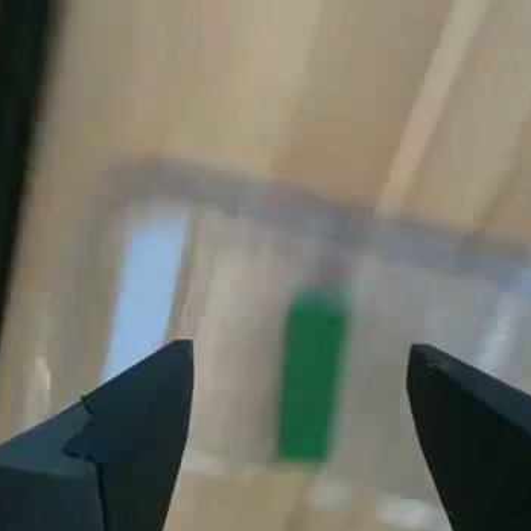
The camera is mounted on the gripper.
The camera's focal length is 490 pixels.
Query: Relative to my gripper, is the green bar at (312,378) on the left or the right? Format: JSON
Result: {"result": "right"}
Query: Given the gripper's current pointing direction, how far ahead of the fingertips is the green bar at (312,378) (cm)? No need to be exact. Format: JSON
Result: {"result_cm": 10}
